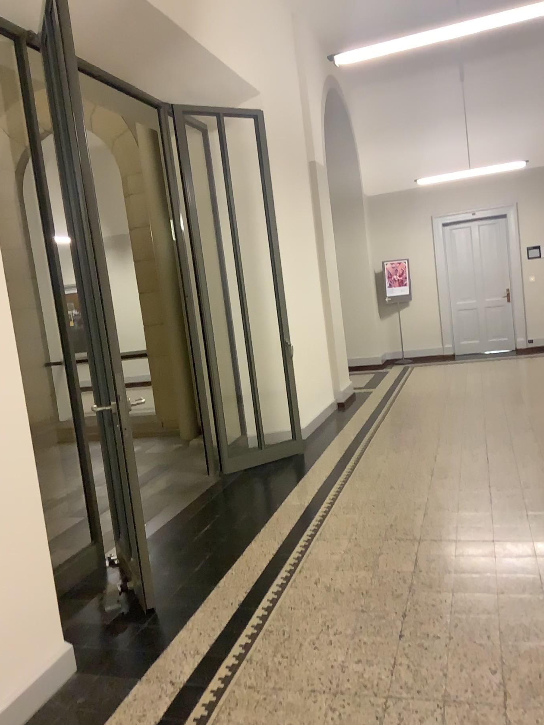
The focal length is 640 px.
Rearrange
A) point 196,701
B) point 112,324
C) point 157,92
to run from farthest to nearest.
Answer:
point 157,92, point 112,324, point 196,701

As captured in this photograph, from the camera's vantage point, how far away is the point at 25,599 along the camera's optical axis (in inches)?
99.0

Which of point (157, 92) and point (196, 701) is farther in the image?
point (157, 92)

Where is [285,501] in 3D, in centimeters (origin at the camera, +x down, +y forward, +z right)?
(98, 452, 10)

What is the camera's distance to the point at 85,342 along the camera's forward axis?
10.0 ft

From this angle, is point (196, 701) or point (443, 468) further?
point (443, 468)

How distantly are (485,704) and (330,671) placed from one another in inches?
23.1

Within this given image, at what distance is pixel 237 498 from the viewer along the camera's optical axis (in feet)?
15.4

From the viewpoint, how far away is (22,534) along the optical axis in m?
2.49

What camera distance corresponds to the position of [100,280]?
2.97 meters

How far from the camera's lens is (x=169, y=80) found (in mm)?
4711

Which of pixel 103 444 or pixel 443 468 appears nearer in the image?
pixel 103 444

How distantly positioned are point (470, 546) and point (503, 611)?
69 cm

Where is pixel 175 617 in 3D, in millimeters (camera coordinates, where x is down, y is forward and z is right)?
(1223, 3063, -465)

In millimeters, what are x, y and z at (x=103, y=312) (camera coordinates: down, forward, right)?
(-235, 3016, -799)

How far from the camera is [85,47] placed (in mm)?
4004

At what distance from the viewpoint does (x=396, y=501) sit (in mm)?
4280

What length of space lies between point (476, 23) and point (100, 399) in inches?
120

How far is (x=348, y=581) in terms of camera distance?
3.22m

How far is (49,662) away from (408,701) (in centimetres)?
143

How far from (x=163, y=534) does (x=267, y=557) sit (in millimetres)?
727

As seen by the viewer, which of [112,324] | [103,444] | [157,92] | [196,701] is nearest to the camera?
[196,701]

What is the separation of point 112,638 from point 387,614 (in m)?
1.26
